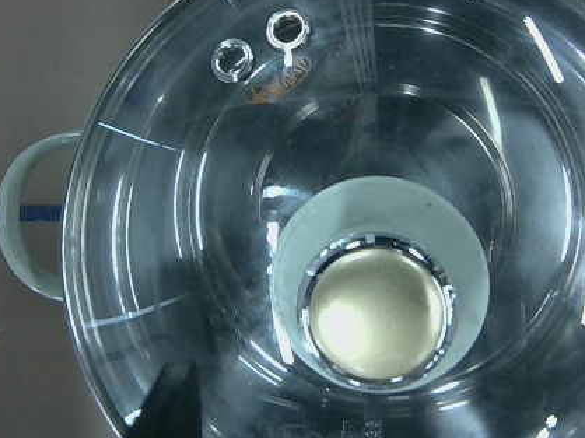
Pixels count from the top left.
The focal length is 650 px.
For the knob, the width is thirty-eight millimetres.
